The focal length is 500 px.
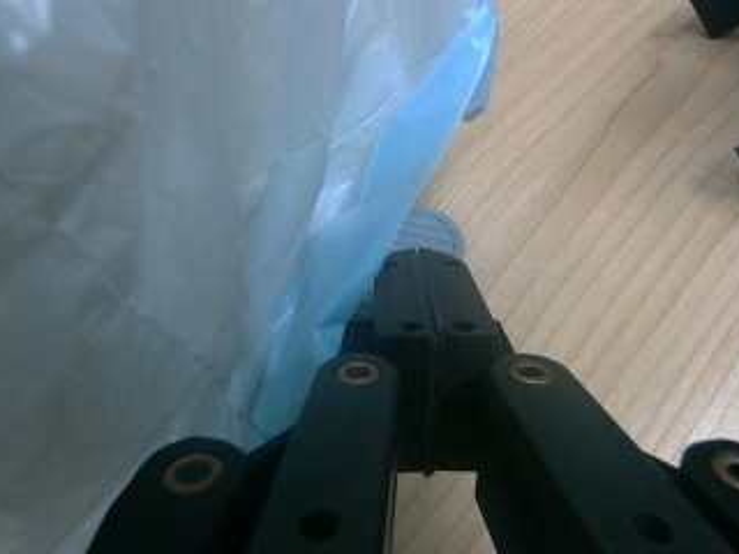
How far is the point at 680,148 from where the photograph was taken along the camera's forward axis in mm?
169

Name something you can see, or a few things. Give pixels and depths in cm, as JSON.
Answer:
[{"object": "bag", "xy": [114, 231], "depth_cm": 16.7}]

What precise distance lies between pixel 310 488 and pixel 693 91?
205 mm

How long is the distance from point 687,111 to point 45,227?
0.226 meters

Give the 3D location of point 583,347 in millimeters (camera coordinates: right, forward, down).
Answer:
(58, 136, 19)

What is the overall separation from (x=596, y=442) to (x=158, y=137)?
0.558 feet

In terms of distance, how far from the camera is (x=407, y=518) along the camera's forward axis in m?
0.118

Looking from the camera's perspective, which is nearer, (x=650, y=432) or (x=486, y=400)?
(x=486, y=400)

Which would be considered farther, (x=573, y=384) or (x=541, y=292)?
(x=541, y=292)

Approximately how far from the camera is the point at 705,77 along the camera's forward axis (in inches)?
7.37

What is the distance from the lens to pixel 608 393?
129 millimetres

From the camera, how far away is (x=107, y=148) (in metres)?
0.176

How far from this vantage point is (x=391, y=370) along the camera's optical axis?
0.070 meters

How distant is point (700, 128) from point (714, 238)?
0.048 meters

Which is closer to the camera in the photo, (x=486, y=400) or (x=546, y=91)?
(x=486, y=400)

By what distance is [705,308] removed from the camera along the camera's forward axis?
13.9 cm

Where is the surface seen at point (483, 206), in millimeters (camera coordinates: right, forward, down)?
(37, 164, -23)

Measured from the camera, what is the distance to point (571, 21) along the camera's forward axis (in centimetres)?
21.2
